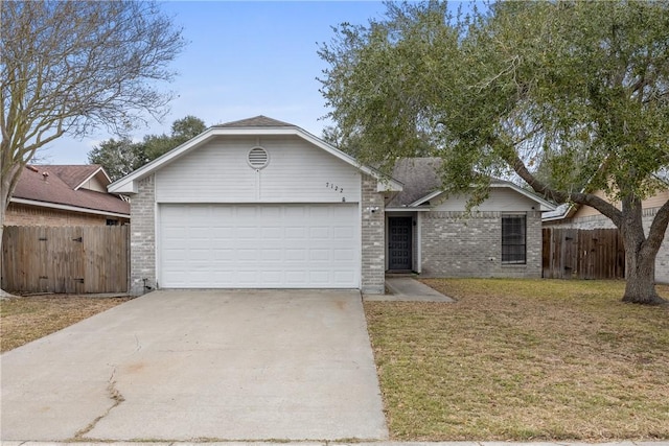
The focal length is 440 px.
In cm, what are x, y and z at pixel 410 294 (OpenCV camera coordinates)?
(200, 188, 1166)

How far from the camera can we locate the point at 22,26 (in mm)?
9836

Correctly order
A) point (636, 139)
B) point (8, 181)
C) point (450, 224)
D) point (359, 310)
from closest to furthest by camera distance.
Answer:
point (636, 139) < point (359, 310) < point (8, 181) < point (450, 224)

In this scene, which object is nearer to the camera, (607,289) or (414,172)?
(607,289)

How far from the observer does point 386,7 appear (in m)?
10.6

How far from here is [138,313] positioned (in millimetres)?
8789

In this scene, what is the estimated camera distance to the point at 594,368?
541 centimetres

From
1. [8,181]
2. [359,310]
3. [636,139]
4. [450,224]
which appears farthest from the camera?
[450,224]

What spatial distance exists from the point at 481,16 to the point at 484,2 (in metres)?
0.96

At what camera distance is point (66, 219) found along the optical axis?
16.5 metres

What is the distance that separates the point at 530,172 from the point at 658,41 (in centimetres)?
374

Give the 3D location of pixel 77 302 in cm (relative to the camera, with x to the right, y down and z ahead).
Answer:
(-612, 189, 1052)

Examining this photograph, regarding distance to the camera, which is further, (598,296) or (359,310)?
(598,296)

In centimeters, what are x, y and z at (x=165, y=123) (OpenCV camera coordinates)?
(-505, -297, 1320)

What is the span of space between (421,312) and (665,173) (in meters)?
5.09

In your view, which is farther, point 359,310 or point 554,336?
point 359,310

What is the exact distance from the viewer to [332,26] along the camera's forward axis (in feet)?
33.7

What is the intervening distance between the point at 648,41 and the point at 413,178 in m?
12.0

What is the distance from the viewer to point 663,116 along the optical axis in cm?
623

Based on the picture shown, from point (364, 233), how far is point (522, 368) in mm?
6229

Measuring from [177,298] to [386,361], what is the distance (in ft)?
21.5

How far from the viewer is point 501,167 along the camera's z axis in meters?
7.91

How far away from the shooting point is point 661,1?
22.9 ft
